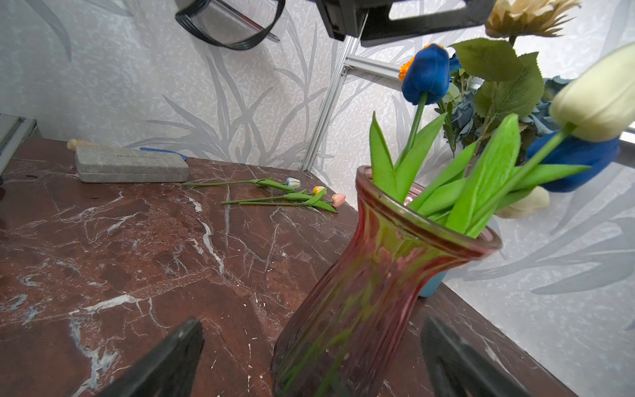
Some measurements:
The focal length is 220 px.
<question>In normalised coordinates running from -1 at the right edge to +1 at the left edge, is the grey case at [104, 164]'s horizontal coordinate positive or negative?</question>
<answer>positive</answer>
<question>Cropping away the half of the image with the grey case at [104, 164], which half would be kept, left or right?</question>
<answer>right</answer>
